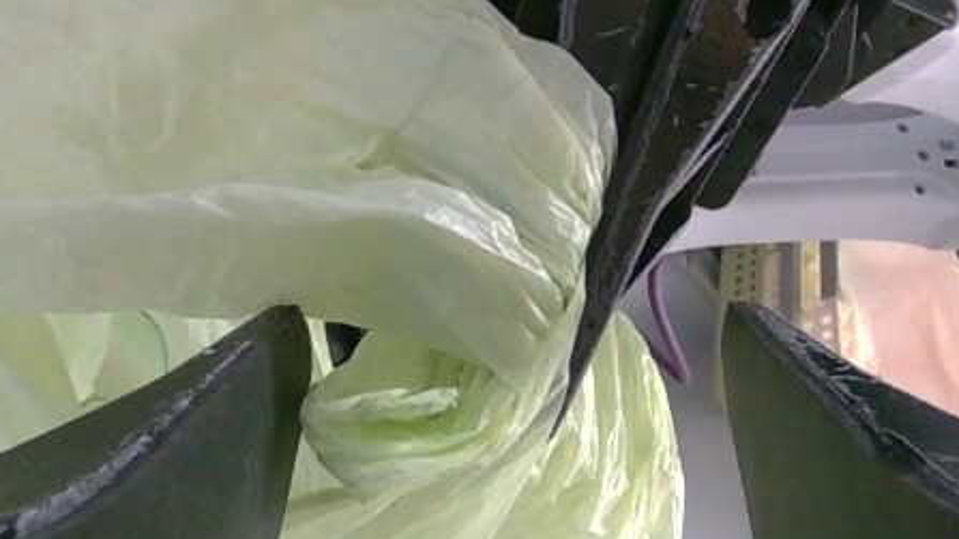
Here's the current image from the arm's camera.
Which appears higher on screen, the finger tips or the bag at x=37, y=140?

the bag at x=37, y=140

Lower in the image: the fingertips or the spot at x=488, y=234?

the fingertips

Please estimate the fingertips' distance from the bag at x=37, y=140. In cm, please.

roughly 7.5 cm

